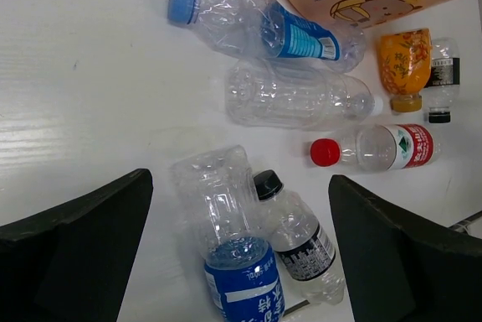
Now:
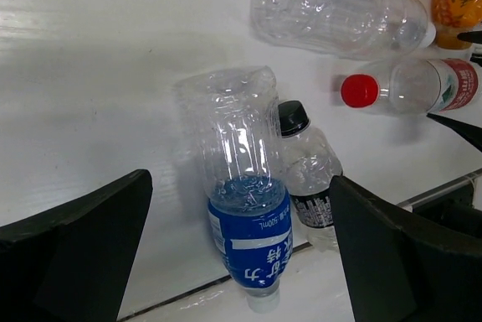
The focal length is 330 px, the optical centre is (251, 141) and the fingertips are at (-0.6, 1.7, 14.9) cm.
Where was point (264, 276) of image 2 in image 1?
out of view
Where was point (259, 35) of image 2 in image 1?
[234, 120]
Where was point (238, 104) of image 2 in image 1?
[217, 176]
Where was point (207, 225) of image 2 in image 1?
[206, 287]
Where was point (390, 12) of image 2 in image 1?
[334, 91]
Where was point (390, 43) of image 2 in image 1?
[342, 114]
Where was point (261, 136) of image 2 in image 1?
[238, 200]
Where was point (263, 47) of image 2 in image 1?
[238, 129]
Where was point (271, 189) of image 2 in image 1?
[253, 244]
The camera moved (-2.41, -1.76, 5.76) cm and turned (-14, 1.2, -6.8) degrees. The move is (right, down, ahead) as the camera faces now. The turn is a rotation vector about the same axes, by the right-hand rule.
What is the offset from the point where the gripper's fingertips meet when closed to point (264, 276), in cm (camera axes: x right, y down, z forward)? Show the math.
In image 1: out of view, so can't triangulate
Depth by eye ≈ 24.8 cm
Right of the camera = (x − centre x) × depth ÷ focal length = (264 − 251) × 24.8 ÷ 330 = 1.0 cm
Down from the camera = (y − centre y) × depth ÷ focal length = (276 − 141) × 24.8 ÷ 330 = 10.1 cm
Offset = (right, down, depth) − fingertips = (1.0, 10.1, 24.8) − (-0.6, 1.7, 14.9) = (1.6, 8.4, 9.9) cm
Is that point where the fingertips would close? no
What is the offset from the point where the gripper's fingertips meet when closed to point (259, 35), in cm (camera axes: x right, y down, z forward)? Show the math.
In image 1: (234, 120)
Lens distortion: small
Without the rotation = (234, 120) rotated by (14, -1.2, 6.8) degrees = (234, 34)
Shift in x = 234 − 259 = -25 px
Pixels from centre = 234 − 251 = -17 px
Depth = (focal length × move right − pixels from centre × move ahead) ÷ shift = (330 × (-2.41) − (-17) × 5.76) ÷ (-25) = (-795.3 − (-97.92)) ÷ (-25) = -697.38 ÷ (-25) = 27.9 cm
Right of the camera = (x − centre x) × depth ÷ focal length = (259 − 251) × 27.9 ÷ 330 = 0.7 cm
Down from the camera = (y − centre y) × depth ÷ focal length = (35 − 141) × 27.9 ÷ 330 = -9.0 cm
Offset = (right, down, depth) − fingertips = (0.7, -9.0, 27.9) − (-0.6, 1.7, 14.9) = (1.3, -10.7, 13.0) cm
Is that point where the fingertips would close? no
